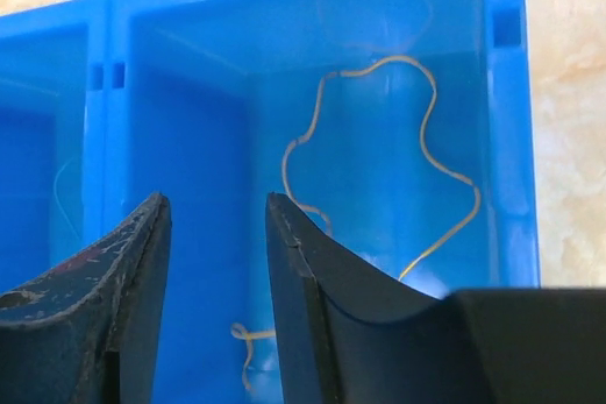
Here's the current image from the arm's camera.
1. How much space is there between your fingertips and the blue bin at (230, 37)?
Around 11cm, I'd say.
